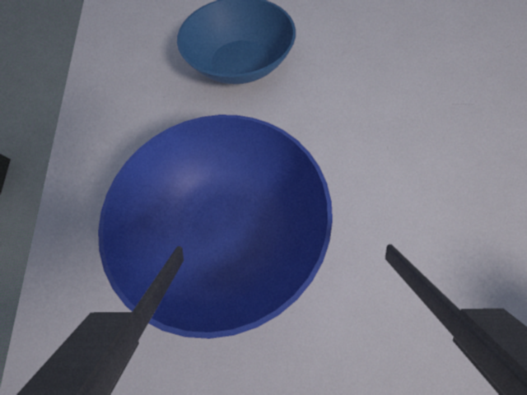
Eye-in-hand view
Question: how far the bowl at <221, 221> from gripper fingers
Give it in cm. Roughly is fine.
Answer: about 9 cm

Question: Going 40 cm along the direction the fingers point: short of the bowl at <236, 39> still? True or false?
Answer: false

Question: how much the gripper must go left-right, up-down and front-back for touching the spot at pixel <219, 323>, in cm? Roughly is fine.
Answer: 4 cm to the left, 5 cm down and 1 cm forward

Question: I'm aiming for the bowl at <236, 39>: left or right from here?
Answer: left

